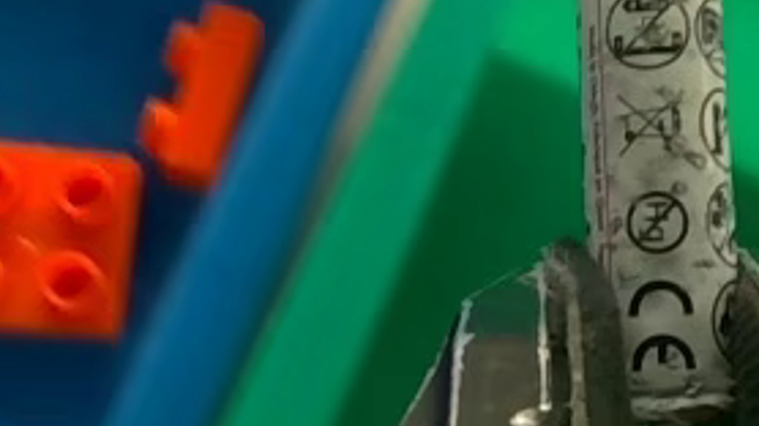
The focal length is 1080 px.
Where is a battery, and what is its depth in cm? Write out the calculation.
Pixel: (653, 140)
Edges: (586, 166), (730, 158)
Size in pixels = sqrt((730 - 586)^2 + (166 - 158)^2) = 144 px
Real size ≈ 1.3 cm
Depth = focal length * real size / size in pixels = 1080 * 1.3 / 144 = 9.8 cm
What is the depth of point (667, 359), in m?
0.096
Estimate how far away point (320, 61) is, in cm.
15.0
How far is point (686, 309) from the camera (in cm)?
9.6
